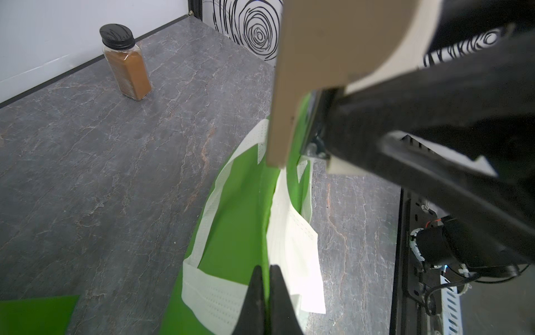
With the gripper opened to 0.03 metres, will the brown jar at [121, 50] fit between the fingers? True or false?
false

